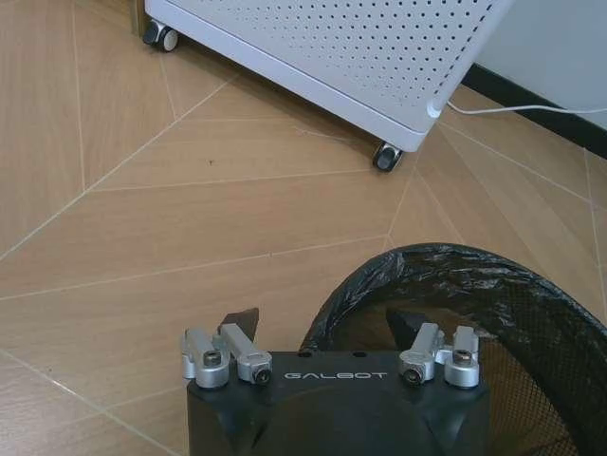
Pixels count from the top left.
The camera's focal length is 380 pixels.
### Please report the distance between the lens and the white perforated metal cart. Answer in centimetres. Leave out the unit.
56.3

